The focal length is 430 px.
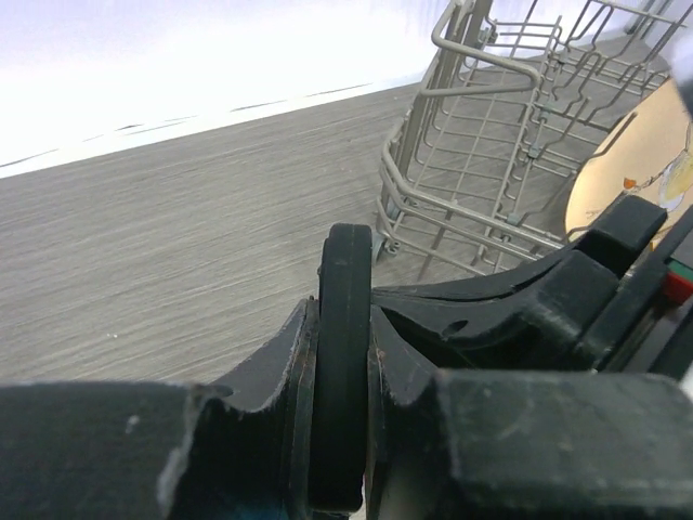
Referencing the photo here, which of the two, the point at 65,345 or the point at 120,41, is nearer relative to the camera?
the point at 65,345

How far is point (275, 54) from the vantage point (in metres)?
0.515

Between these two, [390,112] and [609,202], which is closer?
[609,202]

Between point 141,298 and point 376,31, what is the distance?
1.409 ft

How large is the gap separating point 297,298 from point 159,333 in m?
0.127

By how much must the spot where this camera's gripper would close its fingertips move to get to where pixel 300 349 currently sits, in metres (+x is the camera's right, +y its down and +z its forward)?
(-0.008, 0.002, -0.051)

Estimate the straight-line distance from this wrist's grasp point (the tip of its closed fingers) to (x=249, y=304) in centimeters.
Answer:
26.6

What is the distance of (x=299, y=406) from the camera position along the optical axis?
0.241 feet

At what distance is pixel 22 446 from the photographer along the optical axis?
3.1 cm

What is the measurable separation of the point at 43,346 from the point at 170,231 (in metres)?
0.150

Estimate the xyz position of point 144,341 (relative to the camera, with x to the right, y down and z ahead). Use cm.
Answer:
(-18.0, 7.0, 37.5)

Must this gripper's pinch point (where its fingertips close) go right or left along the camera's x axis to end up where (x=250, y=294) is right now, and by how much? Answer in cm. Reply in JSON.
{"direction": "left", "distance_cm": 8.9}

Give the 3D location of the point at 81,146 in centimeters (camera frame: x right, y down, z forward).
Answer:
(-31.4, -13.7, 49.7)

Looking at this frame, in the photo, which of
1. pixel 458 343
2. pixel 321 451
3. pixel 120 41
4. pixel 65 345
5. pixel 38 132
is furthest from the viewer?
pixel 38 132

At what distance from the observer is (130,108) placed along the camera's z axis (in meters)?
0.499

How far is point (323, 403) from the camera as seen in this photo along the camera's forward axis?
9.2cm

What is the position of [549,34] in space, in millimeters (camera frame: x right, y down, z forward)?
(299, -338, 623)

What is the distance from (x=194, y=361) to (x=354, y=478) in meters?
0.315

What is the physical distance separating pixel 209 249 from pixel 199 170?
0.108 m

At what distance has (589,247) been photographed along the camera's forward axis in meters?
0.104

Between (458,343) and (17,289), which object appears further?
(17,289)

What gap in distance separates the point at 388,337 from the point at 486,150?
46.4 cm

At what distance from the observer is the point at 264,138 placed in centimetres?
50.9

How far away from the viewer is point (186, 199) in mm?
457

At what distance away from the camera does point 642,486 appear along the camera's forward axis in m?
0.030

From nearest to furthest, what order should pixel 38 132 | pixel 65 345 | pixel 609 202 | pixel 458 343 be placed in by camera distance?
pixel 458 343
pixel 65 345
pixel 609 202
pixel 38 132

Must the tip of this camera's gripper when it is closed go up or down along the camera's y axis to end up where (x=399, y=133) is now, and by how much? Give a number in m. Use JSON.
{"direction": "up", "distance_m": 0.112}
